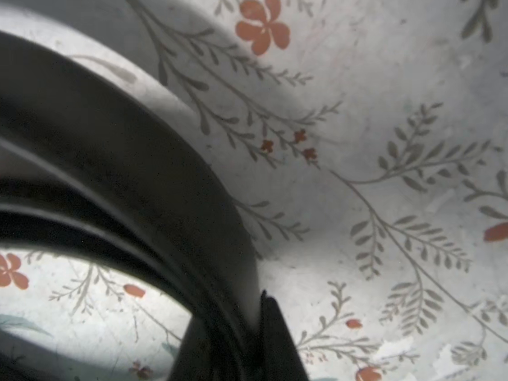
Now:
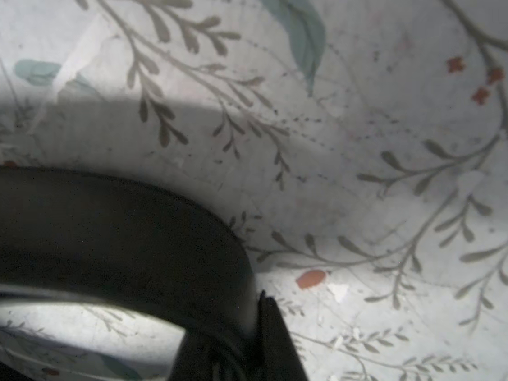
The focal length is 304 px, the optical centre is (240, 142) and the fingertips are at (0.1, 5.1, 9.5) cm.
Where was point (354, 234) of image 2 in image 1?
out of view
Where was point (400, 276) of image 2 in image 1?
out of view
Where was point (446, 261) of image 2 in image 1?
out of view
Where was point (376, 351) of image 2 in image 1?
[506, 323]
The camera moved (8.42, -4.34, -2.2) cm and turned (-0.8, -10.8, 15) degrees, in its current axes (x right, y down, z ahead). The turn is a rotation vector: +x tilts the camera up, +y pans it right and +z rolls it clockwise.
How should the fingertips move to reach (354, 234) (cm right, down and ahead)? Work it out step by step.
Same point in image 1: out of view, so can't triangulate
Depth by eye ≈ 9.6 cm
Right of the camera ≈ 3.6 cm
Down from the camera ≈ 2.7 cm
From the fingertips = (right, down, depth) - fingertips = (3.6, 2.7, 9.6) - (0.1, 5.1, 9.5) = (3.5, -2.4, 0.1) cm
Between the fingers? no
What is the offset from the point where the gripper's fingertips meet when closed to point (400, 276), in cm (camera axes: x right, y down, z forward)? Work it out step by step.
Same point in image 1: out of view, so can't triangulate
Depth by eye ≈ 10.2 cm
Right of the camera ≈ 5.4 cm
Down from the camera ≈ 4.2 cm
From the fingertips = (right, down, depth) - fingertips = (5.4, 4.2, 10.2) - (0.1, 5.1, 9.5) = (5.3, -0.9, 0.7) cm
Between the fingers? no
